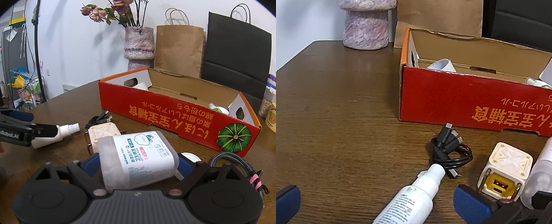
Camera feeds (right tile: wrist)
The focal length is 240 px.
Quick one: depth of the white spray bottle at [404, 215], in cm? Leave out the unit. 15
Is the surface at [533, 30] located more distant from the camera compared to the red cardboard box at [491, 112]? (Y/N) Y
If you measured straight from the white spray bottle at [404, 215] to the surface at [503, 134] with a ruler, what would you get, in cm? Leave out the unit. 19
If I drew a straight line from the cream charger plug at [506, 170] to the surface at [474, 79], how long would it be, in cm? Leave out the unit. 11
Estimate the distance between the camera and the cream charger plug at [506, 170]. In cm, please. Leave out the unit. 19
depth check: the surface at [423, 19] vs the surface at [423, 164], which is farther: surface at [423, 19]
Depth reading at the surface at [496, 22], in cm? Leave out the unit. 50
